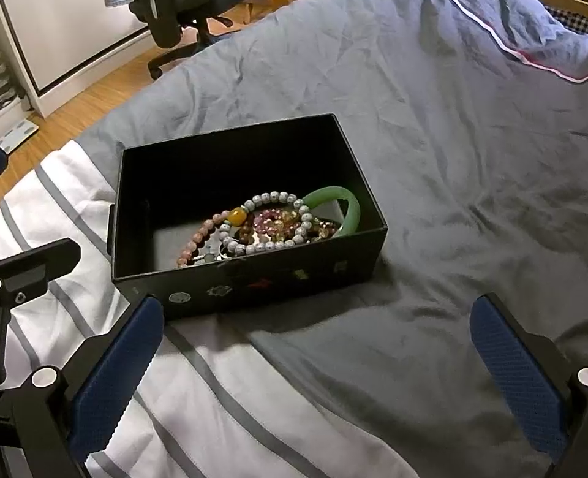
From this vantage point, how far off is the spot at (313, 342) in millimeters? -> 243
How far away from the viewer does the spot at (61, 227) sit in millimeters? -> 275
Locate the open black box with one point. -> (172, 178)
